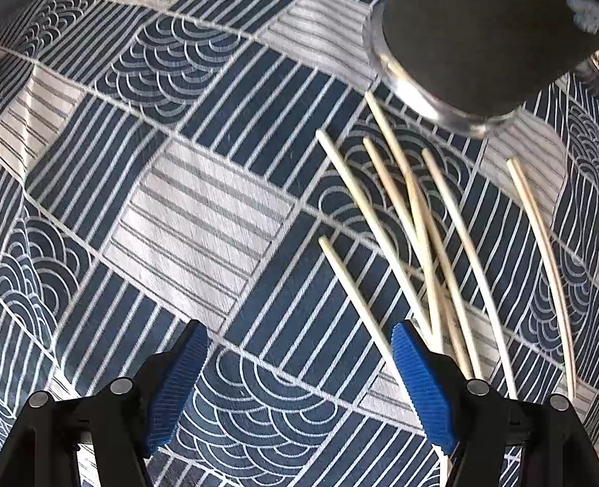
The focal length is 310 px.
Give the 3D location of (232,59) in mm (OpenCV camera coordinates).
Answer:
(-34, -93, 135)

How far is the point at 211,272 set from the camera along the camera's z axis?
0.400ft

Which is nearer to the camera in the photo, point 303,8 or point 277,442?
point 277,442

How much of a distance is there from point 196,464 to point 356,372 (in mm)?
86

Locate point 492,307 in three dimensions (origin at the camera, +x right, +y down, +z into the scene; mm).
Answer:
(98, 32, 134)

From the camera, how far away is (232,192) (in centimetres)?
12.7

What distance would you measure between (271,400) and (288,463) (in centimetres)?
3.4

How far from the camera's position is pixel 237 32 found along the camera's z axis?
138mm

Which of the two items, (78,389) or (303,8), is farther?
(303,8)

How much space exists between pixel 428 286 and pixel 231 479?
129 millimetres

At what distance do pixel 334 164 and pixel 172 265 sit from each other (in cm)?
8.1

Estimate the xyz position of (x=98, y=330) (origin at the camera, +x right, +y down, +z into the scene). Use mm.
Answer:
(-89, 38, 113)

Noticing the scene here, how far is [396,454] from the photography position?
4.79 inches

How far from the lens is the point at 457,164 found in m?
0.14

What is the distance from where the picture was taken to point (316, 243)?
12.8 centimetres

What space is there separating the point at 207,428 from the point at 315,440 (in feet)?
0.16

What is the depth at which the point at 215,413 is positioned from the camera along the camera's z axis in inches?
4.54

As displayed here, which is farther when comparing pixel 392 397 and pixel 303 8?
pixel 303 8

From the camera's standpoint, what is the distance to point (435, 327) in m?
0.13

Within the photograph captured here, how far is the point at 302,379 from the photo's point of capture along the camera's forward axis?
0.12 meters

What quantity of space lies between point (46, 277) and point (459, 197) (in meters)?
0.21
